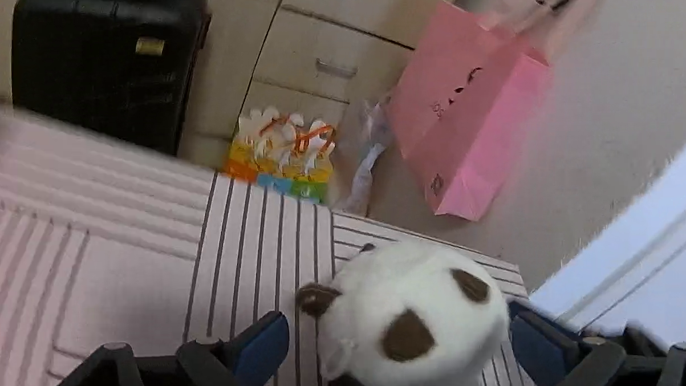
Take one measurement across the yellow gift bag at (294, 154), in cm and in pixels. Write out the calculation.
Physical span ≈ 24.3 cm
Edges: (233, 138), (332, 165)
Span in pixels = √((332 − 233)² + (165 − 138)²) = 103 px
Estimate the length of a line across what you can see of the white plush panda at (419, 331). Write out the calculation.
Physical span ≈ 6.7 cm
Edges: (333, 279), (482, 369)
Span in pixels = √((482 − 333)² + (369 − 279)²) = 174 px
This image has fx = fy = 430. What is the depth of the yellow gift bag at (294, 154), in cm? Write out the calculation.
Distance = focal length × physical span ÷ span in pixels = 430 × 24.3 ÷ 103 = 101.4 cm
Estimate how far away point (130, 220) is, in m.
0.17
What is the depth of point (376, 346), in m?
0.14
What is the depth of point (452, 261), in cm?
16.6
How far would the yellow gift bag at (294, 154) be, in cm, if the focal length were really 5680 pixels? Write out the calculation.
Distance = focal length × physical span ÷ span in pixels = 5680 × 24.3 ÷ 103 = 1340.0 cm
